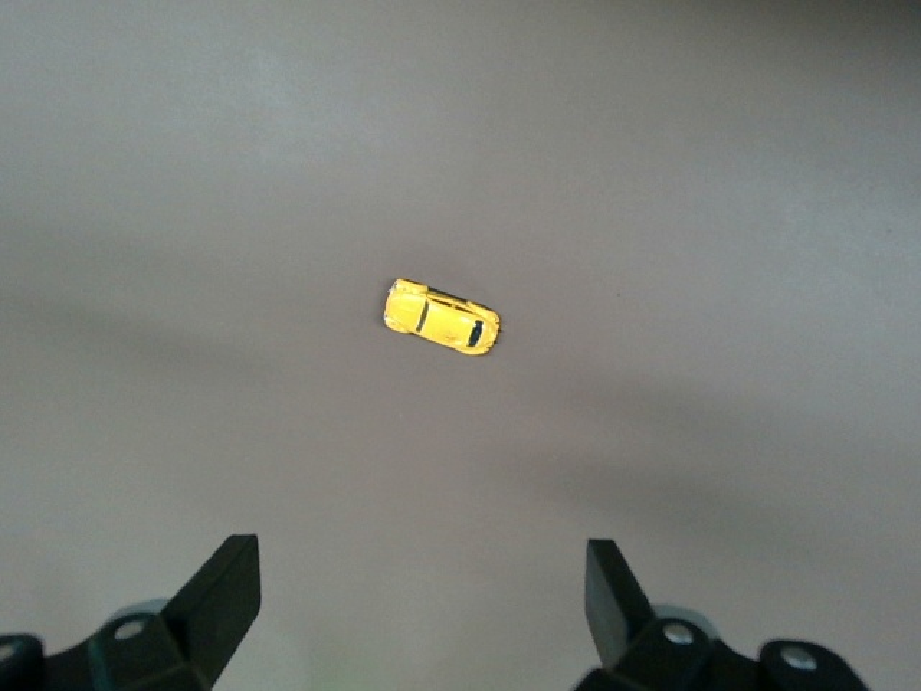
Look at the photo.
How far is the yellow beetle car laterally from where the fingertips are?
1.3 cm to the right
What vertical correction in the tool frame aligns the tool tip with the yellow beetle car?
4.1 cm up
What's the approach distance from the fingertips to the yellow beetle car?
about 34.1 cm
